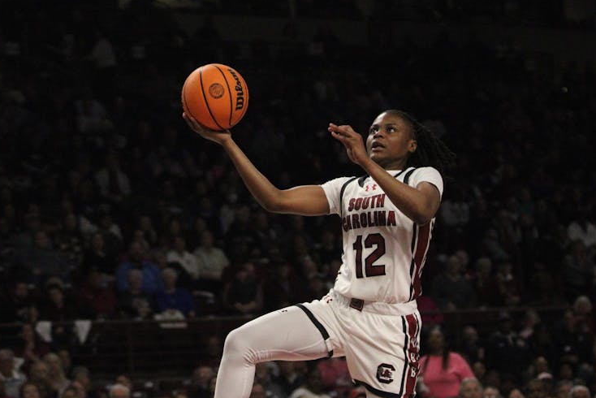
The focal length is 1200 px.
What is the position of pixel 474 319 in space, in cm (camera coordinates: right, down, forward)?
(217, 148, 1471)

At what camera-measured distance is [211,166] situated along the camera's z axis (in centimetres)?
1660

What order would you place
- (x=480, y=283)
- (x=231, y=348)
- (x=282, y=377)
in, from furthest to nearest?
(x=480, y=283) → (x=282, y=377) → (x=231, y=348)

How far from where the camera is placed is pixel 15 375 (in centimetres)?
1135

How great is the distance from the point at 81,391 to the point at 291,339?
5.55m

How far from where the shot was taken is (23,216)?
14065 mm

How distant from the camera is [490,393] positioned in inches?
456

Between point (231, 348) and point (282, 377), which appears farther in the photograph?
point (282, 377)

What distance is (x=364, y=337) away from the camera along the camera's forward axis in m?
5.54

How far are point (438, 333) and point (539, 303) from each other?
3.72 metres

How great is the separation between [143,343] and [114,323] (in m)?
0.45

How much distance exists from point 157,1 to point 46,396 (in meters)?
10.4

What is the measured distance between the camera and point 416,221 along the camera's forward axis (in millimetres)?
5424

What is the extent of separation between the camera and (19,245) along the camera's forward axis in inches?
531

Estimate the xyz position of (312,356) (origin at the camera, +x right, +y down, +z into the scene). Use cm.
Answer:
(7, 73, 554)

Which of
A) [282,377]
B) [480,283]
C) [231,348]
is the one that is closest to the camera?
[231,348]

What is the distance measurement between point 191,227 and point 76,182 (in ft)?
4.94

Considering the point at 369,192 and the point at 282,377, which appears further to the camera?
the point at 282,377

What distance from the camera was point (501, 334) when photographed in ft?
45.4

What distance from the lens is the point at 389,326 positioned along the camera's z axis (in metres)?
5.58

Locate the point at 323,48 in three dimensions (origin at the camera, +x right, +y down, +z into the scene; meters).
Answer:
(0.43, -2.51, 20.09)

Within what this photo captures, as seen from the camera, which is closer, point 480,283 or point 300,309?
point 300,309

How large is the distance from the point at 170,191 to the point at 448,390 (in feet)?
16.1
